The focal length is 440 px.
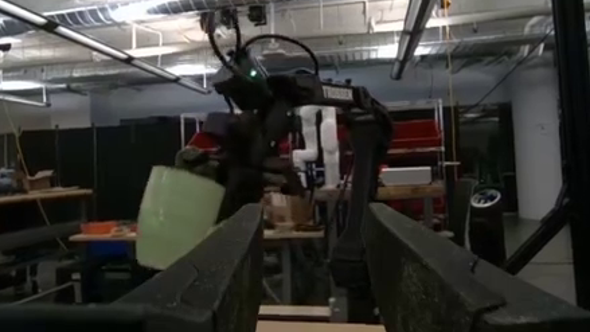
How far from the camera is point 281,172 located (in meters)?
0.551

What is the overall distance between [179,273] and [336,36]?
4.841 metres

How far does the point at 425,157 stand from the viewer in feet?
11.447

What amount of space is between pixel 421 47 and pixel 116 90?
3.529m

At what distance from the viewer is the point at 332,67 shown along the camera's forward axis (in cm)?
496.5

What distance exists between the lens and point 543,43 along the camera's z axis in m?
4.670

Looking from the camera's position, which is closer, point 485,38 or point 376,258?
point 376,258

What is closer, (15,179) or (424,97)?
(15,179)

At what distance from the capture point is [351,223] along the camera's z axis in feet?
2.608

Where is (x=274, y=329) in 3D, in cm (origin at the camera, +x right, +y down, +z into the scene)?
(-2.0, 15.6, 42.0)

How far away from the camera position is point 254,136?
1.824ft

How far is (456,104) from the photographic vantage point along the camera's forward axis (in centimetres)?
479.5

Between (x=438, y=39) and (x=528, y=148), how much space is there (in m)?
1.512

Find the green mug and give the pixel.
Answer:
(179, 217)

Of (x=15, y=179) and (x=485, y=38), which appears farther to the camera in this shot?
(x=485, y=38)

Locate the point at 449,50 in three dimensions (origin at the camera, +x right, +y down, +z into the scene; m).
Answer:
(1.624, -1.220, 4.577)

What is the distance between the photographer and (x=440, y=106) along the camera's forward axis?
4.755 m

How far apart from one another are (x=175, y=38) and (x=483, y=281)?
5.094 metres
